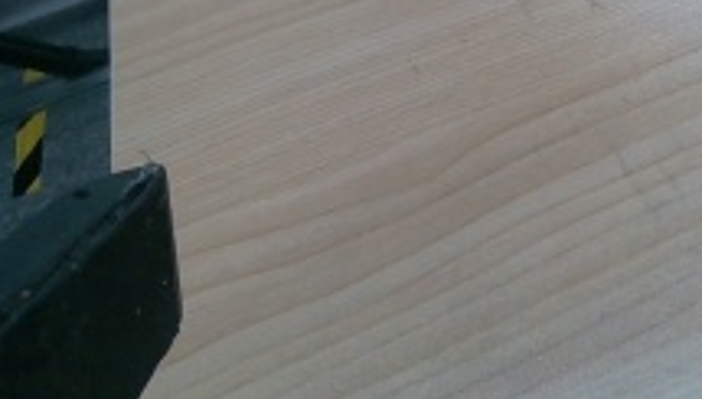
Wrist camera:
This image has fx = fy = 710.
Operator: Please identify which of the point at (527, 390) and the point at (514, 188) is nearest the camera.
Robot: The point at (527, 390).
Operator: How far away from the viewer does the point at (138, 273) sit?
Robot: Around 9.3cm.
Operator: Hey, which is nearer the camera, the point at (684, 331) or the point at (8, 260)?
Robot: Closer: the point at (8, 260)
